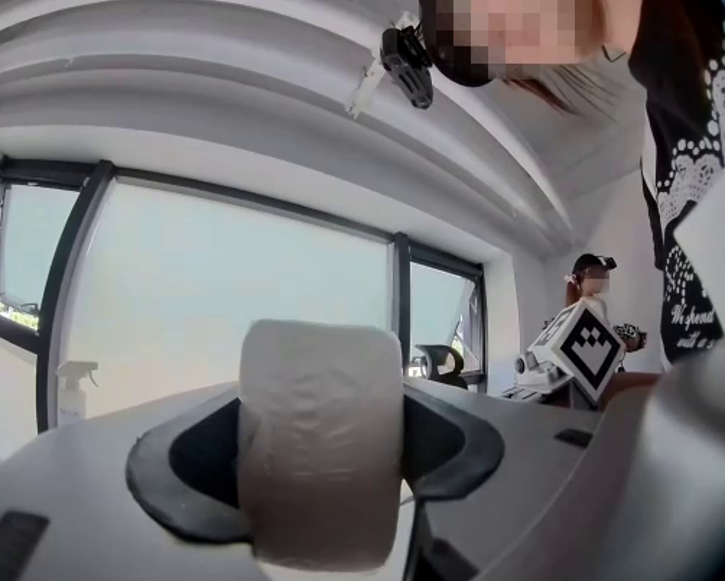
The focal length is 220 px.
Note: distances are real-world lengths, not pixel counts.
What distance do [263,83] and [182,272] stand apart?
819 mm

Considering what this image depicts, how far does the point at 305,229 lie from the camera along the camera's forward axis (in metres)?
1.05

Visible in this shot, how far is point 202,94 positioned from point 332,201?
72.6 cm

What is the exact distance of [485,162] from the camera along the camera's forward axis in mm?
927

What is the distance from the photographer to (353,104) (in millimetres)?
641

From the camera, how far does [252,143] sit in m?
0.61

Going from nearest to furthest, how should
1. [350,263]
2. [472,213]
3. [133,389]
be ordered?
[133,389]
[350,263]
[472,213]

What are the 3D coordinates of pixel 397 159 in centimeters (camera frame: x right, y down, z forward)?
(18.9, -62.3, 95.5)

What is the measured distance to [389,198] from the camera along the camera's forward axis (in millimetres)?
926

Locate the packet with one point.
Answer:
[319, 445]

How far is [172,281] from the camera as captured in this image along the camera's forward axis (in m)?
0.69

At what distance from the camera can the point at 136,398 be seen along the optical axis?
21.19 inches

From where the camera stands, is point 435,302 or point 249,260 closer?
point 249,260

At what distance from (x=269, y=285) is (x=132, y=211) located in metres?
0.74

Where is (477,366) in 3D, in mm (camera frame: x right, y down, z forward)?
(868, 568, 1567)

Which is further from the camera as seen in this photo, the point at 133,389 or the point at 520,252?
the point at 520,252

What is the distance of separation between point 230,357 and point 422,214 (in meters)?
1.10

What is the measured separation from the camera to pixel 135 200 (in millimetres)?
606
